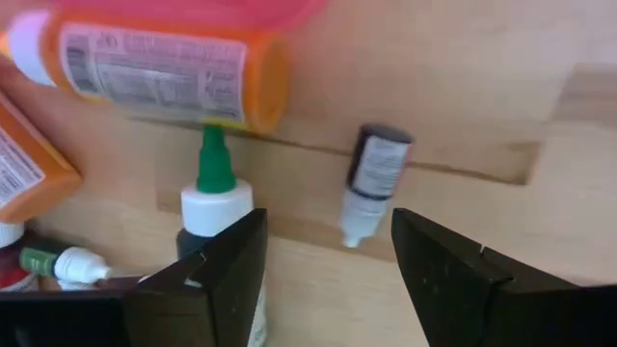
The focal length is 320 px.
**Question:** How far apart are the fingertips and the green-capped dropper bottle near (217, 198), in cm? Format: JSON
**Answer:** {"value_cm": 4.6}

